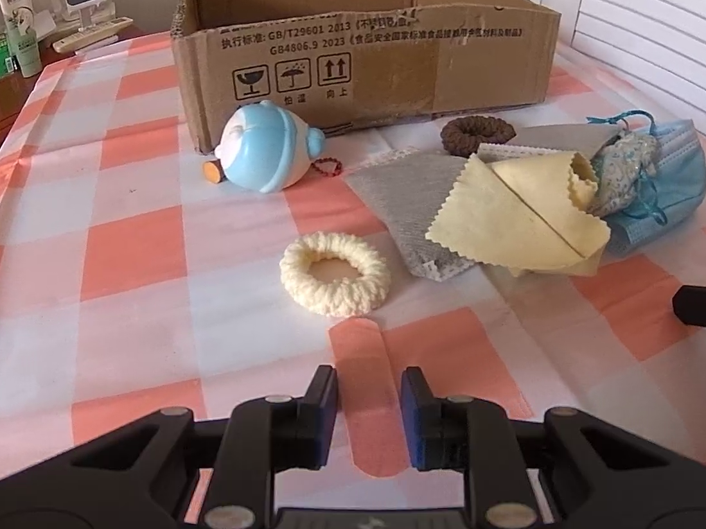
need width of the pale blue round toy
Tell me briefly.

roughly 0.048 metres

Distance between the folded yellow cloth at (x=524, y=219) and the floral pouch at (x=624, y=171) please
Tell me briefly.

Looks like 0.066 metres.

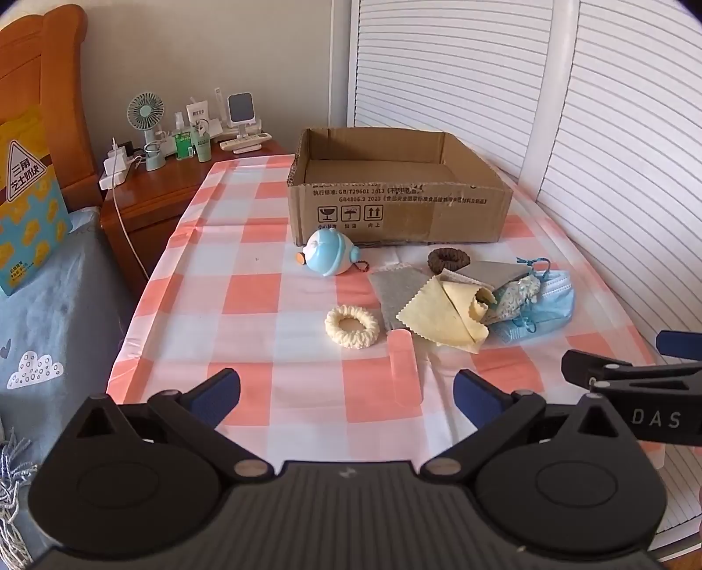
Distance between the yellow cloth at (x=443, y=318) and the brown scrunchie at (x=449, y=260) please
Tell me briefly.

Looks like 0.104 metres.

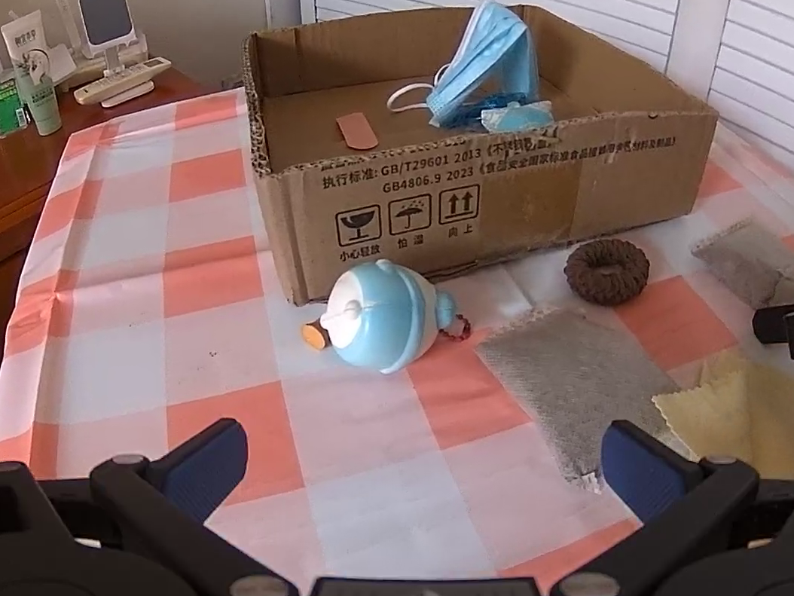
Distance between the blue toy at (x=383, y=325) and the blue mask at (x=475, y=59) please
Tell me briefly.

Looks like 0.222 metres.

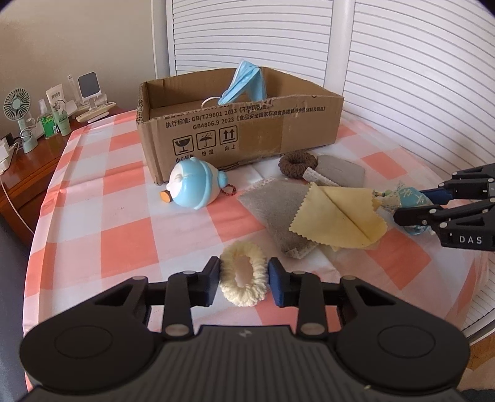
Distance between the grey cloth at (x=275, y=203) and the cream scrunchie at (x=243, y=272) please
Tell me briefly.

Looks like 0.074 metres.

